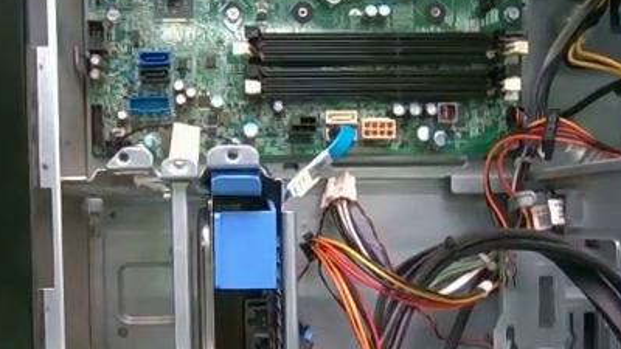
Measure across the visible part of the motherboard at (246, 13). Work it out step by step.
Physical size ≈ 24.6 cm
Opposite edges: (89, 13), (520, 13)
Size in the image = 520 − 89 = 431 px
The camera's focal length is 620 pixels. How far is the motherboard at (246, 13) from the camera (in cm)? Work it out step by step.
Distance = focal length × physical size ÷ size in the image = 620 × 24.6 ÷ 431 = 35.4 cm
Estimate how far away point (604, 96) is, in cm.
36.4
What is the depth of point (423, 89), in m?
0.346
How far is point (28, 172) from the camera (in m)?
0.191
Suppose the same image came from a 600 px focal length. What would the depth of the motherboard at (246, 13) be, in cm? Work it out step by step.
Distance = focal length × physical size ÷ size in the image = 600 × 24.6 ÷ 431 = 34.2 cm
